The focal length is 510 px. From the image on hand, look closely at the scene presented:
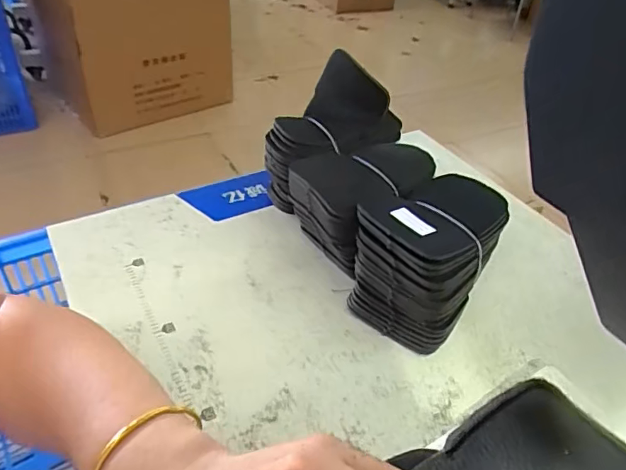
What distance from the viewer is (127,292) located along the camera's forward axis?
503mm

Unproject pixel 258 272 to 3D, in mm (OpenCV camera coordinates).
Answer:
(-57, 39, 533)

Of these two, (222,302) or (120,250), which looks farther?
(120,250)

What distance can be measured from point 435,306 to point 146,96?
78.41 inches

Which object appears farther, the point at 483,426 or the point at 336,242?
the point at 336,242

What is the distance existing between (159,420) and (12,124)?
2178 millimetres

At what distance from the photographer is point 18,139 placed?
2.064m

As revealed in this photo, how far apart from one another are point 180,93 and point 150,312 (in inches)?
74.55

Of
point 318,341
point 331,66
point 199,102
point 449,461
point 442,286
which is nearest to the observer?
point 449,461

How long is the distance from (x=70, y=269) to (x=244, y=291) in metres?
0.179

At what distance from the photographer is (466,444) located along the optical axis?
211 mm

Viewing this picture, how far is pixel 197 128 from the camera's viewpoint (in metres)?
2.116

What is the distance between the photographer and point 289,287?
1.728 feet

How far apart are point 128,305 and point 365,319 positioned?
0.227 meters

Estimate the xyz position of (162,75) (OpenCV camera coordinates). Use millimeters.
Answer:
(-621, -659, 2105)

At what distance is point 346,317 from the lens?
1.611 feet

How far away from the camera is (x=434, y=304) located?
43.4 cm

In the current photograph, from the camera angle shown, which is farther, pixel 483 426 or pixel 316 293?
pixel 316 293

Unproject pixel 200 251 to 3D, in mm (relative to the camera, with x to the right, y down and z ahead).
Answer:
(-122, 18, 555)

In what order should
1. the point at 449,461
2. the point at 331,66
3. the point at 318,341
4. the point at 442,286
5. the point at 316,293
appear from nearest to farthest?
the point at 449,461
the point at 442,286
the point at 318,341
the point at 316,293
the point at 331,66

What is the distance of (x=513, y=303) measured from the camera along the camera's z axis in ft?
1.656

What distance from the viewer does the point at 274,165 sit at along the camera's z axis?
0.571 meters
